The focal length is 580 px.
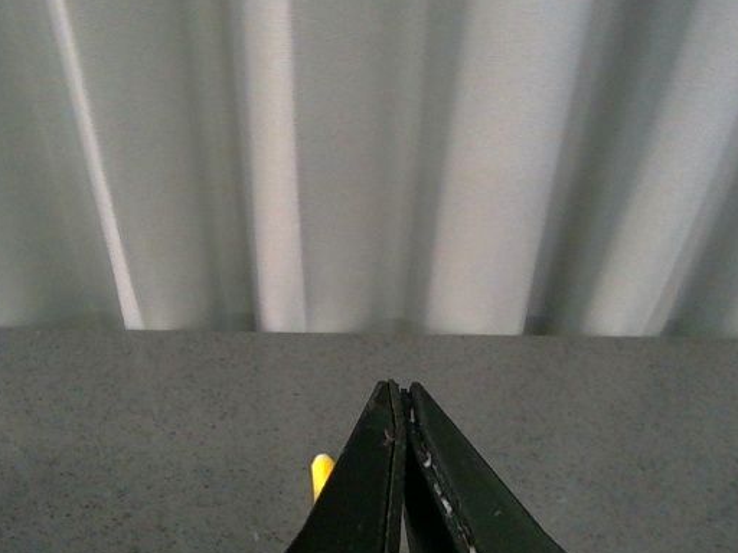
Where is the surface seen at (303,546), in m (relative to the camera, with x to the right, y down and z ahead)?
(-0.007, 0.030, 0.063)

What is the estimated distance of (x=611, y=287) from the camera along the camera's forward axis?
542 mm

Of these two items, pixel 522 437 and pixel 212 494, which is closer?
pixel 212 494

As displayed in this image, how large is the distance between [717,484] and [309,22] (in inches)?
16.96

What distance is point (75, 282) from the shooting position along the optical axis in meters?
0.549

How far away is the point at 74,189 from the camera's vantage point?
482 millimetres

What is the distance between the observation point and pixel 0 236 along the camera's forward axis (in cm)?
49.0

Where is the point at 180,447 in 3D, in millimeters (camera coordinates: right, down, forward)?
(-141, 128, 424)

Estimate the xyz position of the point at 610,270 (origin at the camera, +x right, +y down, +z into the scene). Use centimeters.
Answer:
(22.0, -0.6, 53.6)

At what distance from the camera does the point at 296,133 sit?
430 millimetres

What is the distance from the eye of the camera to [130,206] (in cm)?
46.0

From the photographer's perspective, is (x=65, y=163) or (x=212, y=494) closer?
(x=212, y=494)

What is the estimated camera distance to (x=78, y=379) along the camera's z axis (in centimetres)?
48.1

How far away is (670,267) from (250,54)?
15.72 inches

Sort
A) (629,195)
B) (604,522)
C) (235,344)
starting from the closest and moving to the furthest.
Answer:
1. (604,522)
2. (629,195)
3. (235,344)

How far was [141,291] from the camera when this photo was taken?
1.675 feet

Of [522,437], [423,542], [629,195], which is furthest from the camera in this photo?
[629,195]

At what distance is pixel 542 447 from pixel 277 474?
0.198m

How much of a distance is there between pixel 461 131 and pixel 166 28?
23.7cm

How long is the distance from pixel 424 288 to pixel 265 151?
0.669 feet

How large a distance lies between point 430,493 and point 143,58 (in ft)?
1.389

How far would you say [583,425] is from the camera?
46.0 centimetres

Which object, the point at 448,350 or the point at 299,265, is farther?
the point at 448,350
